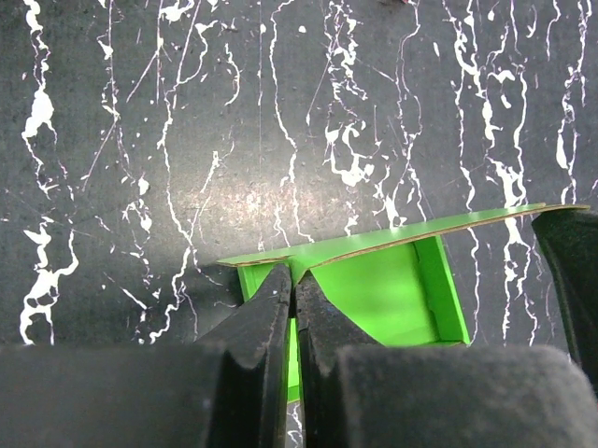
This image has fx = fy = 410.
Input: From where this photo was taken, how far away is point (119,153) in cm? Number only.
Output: 23.6
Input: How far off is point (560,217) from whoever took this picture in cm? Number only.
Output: 16.6
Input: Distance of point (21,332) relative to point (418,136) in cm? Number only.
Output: 27.6
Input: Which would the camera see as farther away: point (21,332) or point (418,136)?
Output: point (418,136)
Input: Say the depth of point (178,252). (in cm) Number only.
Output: 24.2
